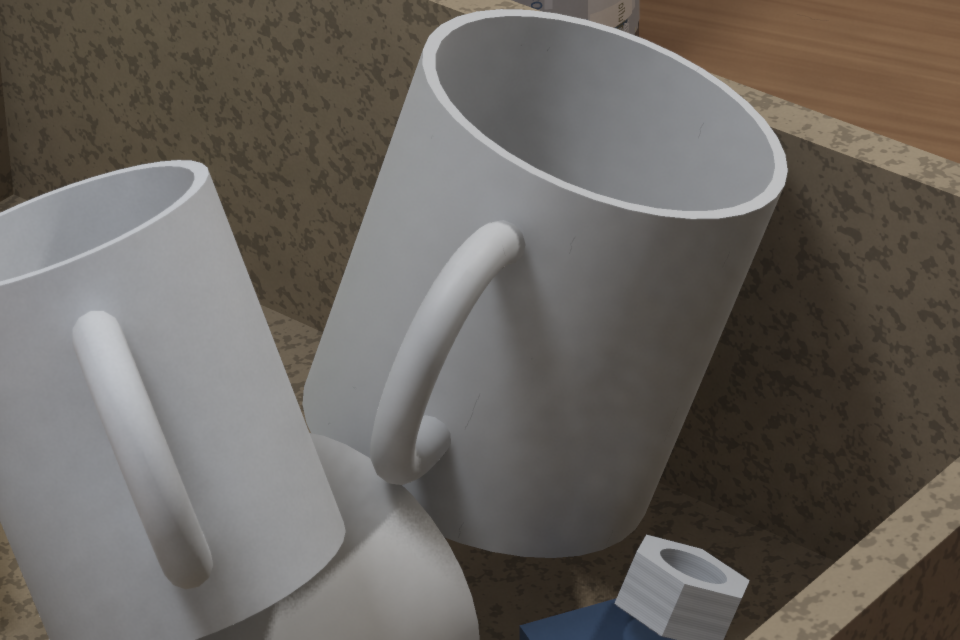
Give me the depth of the spot at pixel (500, 361). Answer in m.
0.763 m
Estimate the camera's range to the nut at (681, 591). Answer in m.
0.764 m
How far away does the spot at pixel (620, 422) sit from the point where this was shot (m)?
0.777 m
Which sits further from the lens, the mug at (108, 373) or the spot at pixel (339, 246)?
The spot at pixel (339, 246)
Distance, the nut at (681, 591) to the mug at (108, 373) (m)?
0.169 m
What is the direct line distance between the spot at pixel (620, 422) and the spot at pixel (339, 246) (m)?
0.176 m
Can you measure the spot at pixel (160, 547) to the spot at pixel (796, 82) (m)?
0.463 m
